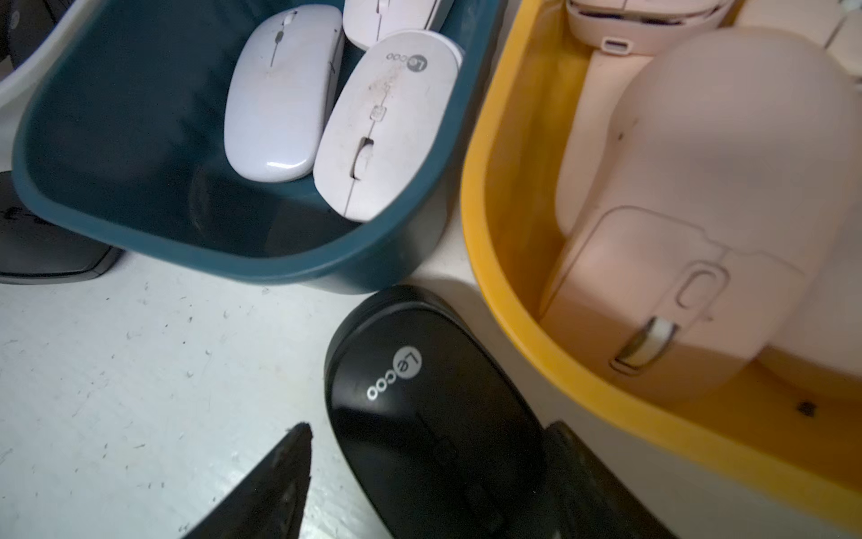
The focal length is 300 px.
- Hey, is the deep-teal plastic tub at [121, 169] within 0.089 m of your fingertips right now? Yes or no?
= no
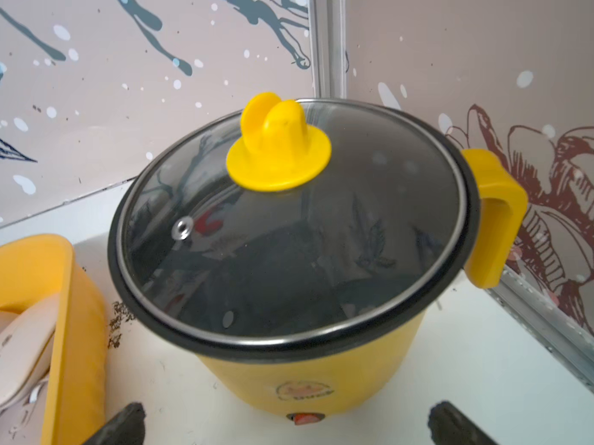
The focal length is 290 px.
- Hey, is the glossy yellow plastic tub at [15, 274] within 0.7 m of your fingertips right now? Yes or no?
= yes
